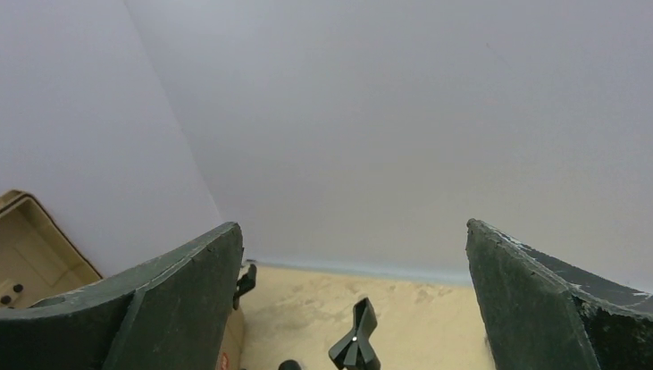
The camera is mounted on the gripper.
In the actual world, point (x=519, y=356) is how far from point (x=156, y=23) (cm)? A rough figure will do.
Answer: 96 centimeters.
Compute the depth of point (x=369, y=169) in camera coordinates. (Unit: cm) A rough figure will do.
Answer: 76 centimeters.
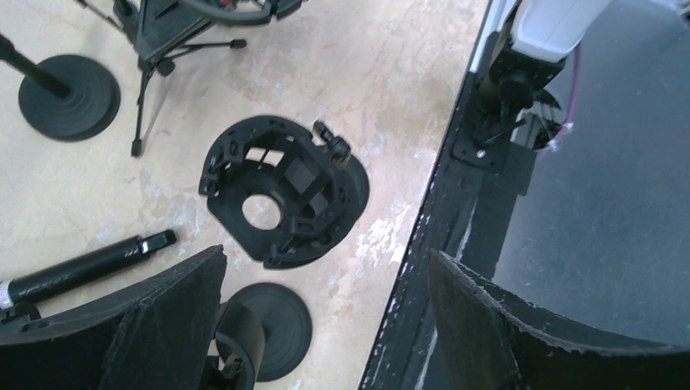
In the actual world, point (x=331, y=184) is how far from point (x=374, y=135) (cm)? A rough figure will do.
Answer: 25 centimeters.
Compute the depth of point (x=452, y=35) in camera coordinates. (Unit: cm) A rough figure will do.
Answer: 52 centimeters.
